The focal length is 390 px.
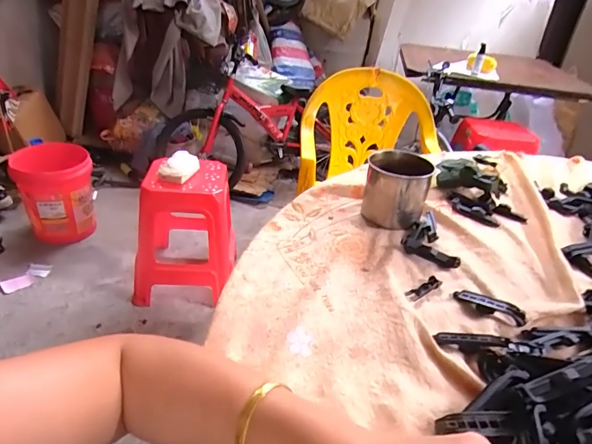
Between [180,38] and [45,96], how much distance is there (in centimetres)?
69.3

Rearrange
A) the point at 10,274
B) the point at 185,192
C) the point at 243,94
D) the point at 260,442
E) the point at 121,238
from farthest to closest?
1. the point at 243,94
2. the point at 121,238
3. the point at 10,274
4. the point at 185,192
5. the point at 260,442

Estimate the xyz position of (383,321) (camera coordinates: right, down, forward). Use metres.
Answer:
(0.092, 0.105, 0.421)

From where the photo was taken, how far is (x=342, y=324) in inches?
16.53

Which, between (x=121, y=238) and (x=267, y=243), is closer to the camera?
(x=267, y=243)

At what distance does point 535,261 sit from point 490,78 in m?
1.740

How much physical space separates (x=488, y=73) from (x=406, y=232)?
68.40 inches

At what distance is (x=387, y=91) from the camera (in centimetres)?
157.8

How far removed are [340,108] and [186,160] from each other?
2.219ft

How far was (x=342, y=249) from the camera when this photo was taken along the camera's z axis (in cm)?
53.2

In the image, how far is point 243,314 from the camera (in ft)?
1.380

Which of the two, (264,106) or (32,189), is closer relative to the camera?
(32,189)

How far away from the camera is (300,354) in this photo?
38.4cm

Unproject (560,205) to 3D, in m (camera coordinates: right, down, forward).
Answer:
(0.433, -0.028, 0.671)

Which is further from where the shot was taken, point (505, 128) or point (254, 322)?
point (505, 128)

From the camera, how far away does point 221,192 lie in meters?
1.282

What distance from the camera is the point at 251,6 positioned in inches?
94.24

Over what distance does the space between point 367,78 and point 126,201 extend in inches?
50.46

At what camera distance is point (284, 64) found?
8.110 ft

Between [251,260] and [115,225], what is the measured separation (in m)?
1.591

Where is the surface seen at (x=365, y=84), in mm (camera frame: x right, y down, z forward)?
(274, -550, 1584)

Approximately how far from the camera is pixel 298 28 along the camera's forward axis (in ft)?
8.787

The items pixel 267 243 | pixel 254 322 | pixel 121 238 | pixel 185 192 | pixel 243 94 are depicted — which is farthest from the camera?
pixel 243 94
